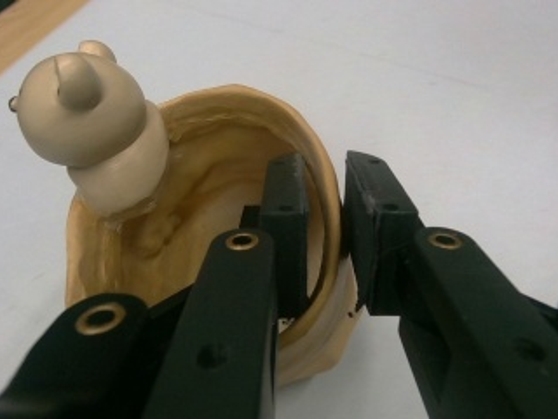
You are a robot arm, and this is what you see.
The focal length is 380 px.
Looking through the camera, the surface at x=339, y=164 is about 192 mm away.
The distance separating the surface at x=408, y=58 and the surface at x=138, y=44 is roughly 178 mm.
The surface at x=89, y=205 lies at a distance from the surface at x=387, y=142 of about 149 mm.
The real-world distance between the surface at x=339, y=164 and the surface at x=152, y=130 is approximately 120 mm.
